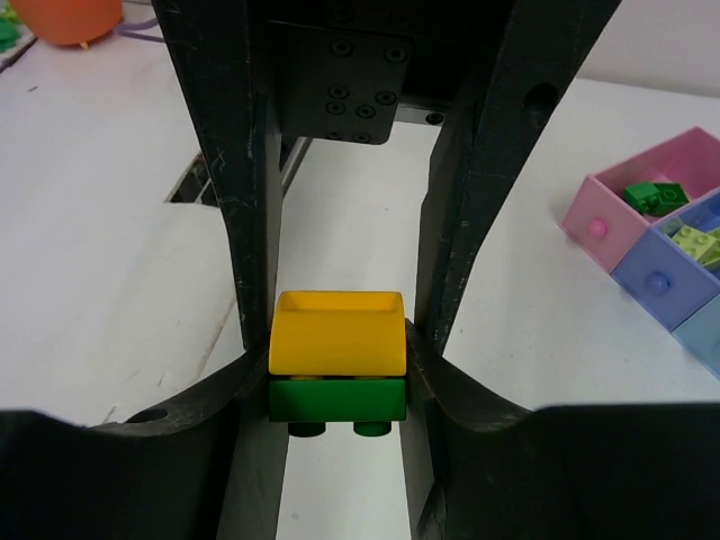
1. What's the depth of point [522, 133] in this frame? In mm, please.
~102 mm
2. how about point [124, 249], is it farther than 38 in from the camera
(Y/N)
N
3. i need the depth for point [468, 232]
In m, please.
~0.115 m
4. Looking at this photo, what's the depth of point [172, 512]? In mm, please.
~58 mm
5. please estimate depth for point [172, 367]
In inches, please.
~15.3 in
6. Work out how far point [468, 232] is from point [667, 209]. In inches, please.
~18.3 in
